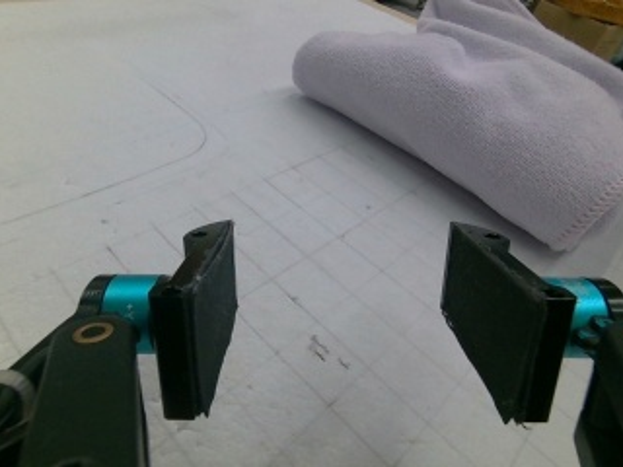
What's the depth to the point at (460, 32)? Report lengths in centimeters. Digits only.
25.0
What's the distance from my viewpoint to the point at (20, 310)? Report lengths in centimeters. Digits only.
12.9
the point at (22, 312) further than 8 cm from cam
Yes
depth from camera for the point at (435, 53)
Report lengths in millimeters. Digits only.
228
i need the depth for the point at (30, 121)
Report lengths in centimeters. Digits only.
20.2
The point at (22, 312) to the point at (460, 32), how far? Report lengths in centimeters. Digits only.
25.9
